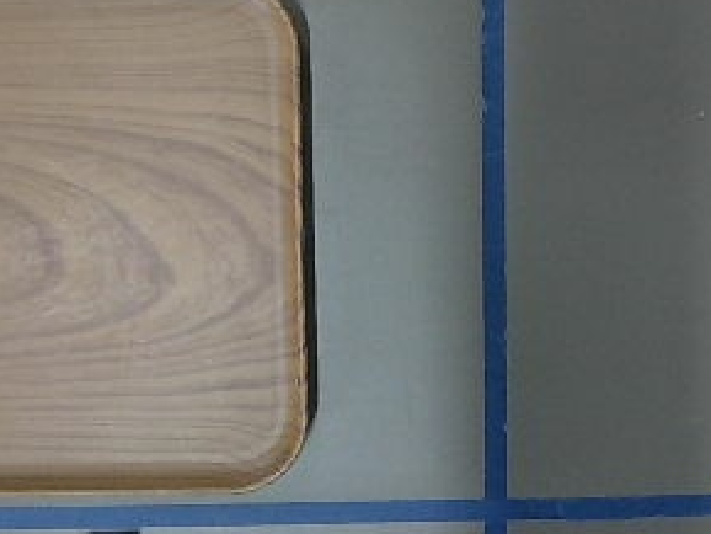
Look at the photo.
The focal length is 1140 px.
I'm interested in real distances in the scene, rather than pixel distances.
Straight-line distance, point (131, 220) to point (365, 207): 100 millimeters.
The z-distance from the camera to point (365, 207) is 490 millimeters.
The depth of point (586, 518) is 519 millimeters.
